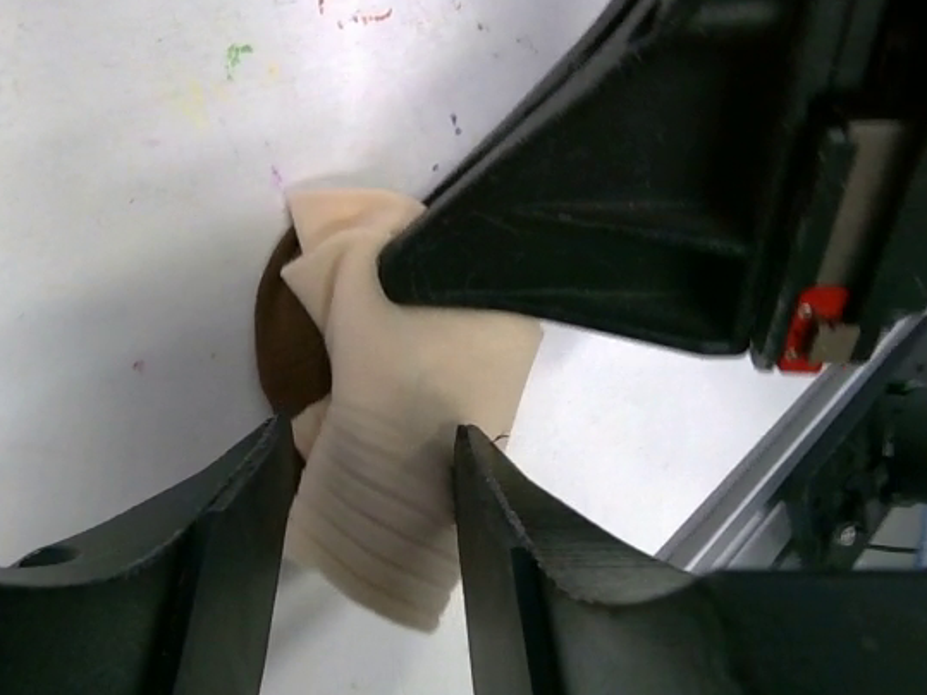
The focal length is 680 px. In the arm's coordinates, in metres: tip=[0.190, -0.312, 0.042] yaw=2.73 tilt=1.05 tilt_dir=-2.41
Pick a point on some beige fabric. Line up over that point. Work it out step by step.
Beige fabric: at (420, 370)
Where the gripper would land: (364, 435)
Offset right in the picture ~ 0.012 m
Offset up in the picture ~ 0.015 m
Picture right, in the arm's axes = (cos(yaw), sin(yaw)) = (cos(2.73), sin(2.73)) = (-0.916, 0.400)
Picture up, in the arm's axes = (-sin(yaw), cos(yaw)) = (-0.400, -0.916)
Move = offset right * picture right + offset up * picture up = 0.012 * (-0.916, 0.400) + 0.015 * (-0.400, -0.916) = (-0.017, -0.009) m
New position = tip + move = (0.190, -0.312) + (-0.017, -0.009) = (0.173, -0.321) m
Length of the move = sqrt((-0.017)**2 + (-0.009)**2) = 0.019 m
Already lined up (within 0.02 m)? 0.019 < 0.02, so yes
